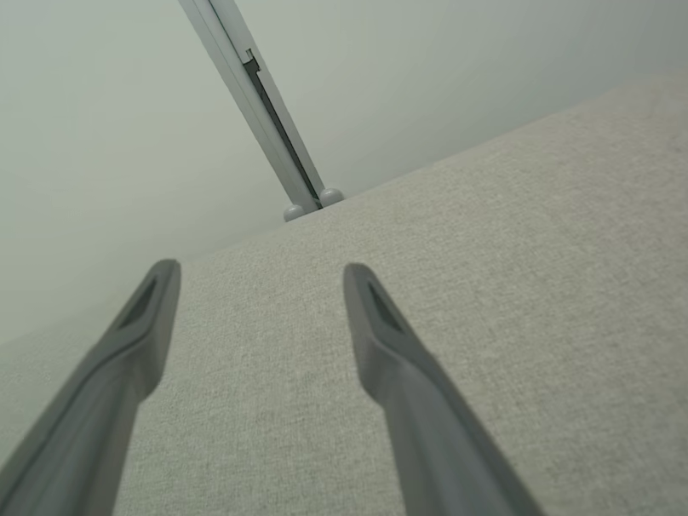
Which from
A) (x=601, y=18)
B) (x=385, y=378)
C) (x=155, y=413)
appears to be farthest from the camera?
(x=601, y=18)

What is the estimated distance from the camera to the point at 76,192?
672 mm

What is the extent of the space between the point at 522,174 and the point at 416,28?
0.352 meters

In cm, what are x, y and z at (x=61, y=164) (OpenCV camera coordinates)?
(-48.5, -16.2, 64.0)

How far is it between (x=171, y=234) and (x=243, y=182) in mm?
180

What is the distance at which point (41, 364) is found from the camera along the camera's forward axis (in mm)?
394

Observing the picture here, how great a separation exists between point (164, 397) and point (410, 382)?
0.253 m

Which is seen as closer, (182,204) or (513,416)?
(513,416)

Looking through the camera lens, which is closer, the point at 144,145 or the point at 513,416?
the point at 513,416

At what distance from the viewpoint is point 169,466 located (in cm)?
23.1

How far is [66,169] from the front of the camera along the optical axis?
0.646 metres

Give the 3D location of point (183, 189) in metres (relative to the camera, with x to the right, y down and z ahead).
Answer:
(-0.279, -0.120, 0.687)

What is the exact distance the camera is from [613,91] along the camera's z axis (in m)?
0.394

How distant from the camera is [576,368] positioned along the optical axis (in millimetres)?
203

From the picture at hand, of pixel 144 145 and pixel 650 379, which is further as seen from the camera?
pixel 144 145

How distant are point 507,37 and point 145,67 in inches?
20.16

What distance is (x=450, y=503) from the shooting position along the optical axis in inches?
2.49

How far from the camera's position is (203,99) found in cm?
60.6

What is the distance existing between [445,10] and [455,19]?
0.018 m

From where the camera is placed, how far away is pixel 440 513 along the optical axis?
64 millimetres

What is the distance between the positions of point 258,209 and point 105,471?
0.682 metres

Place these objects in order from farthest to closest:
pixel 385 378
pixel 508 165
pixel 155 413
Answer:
1. pixel 508 165
2. pixel 155 413
3. pixel 385 378

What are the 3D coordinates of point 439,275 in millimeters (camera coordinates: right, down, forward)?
(58, 11, 277)
